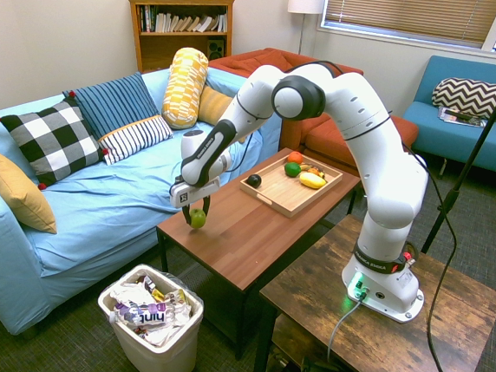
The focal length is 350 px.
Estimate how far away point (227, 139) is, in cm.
93.6
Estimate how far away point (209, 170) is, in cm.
101.4
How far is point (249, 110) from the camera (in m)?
0.905
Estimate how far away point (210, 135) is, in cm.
95.9
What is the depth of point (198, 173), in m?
1.016
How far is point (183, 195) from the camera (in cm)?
118.8
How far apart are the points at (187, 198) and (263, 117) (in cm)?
42.9
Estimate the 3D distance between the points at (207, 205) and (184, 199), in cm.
12.6
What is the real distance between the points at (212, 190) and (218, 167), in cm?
21.4
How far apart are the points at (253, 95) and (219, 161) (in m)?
0.256
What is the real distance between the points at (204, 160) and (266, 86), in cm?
27.5
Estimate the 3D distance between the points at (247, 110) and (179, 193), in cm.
40.8
